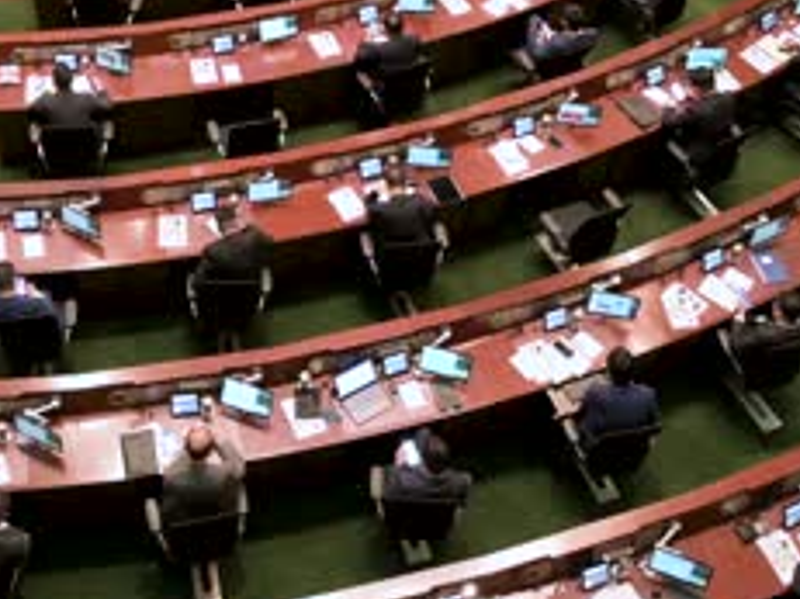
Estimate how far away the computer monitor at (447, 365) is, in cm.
766.6
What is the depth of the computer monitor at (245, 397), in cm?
742.2
